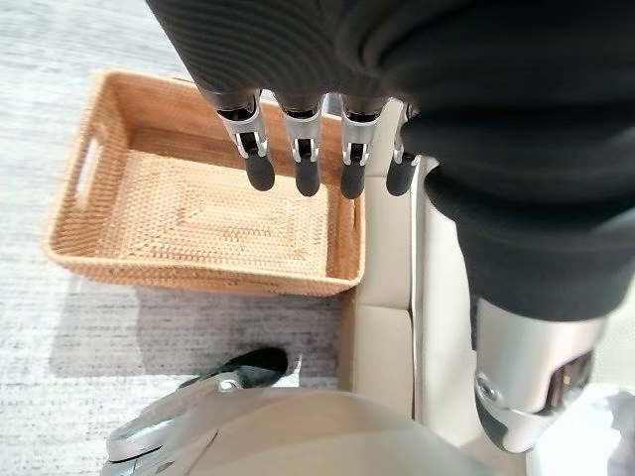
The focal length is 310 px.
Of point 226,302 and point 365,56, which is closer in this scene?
point 365,56

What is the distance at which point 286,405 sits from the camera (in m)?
0.190

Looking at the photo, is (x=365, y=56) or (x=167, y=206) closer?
(x=365, y=56)

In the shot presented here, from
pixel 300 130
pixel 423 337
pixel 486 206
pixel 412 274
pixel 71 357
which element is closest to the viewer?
pixel 486 206

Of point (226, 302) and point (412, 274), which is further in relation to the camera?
point (226, 302)

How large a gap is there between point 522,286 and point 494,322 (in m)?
0.014

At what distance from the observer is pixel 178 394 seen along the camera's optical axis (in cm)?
37.3

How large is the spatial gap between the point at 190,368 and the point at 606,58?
593mm

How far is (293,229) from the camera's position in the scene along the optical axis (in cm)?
53.8

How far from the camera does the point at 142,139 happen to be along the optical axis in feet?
1.697

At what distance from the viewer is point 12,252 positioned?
505 mm

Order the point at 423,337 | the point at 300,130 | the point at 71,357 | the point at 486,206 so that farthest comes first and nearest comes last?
the point at 71,357
the point at 423,337
the point at 300,130
the point at 486,206

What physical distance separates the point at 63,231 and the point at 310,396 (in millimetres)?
367

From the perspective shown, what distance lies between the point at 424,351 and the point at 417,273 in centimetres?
10.0

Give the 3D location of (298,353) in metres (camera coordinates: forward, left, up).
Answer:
(0.582, 0.049, -0.183)

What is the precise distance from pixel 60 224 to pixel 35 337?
244 mm

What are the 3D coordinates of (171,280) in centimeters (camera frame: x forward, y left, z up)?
(41.9, 20.6, -3.3)

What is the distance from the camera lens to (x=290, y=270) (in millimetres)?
516

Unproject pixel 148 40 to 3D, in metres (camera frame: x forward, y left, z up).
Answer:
(0.668, 0.378, 0.464)

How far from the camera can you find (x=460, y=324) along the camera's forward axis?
37.3cm

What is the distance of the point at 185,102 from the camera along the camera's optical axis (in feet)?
1.576

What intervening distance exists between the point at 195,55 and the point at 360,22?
0.043m

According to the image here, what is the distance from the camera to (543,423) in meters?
0.076
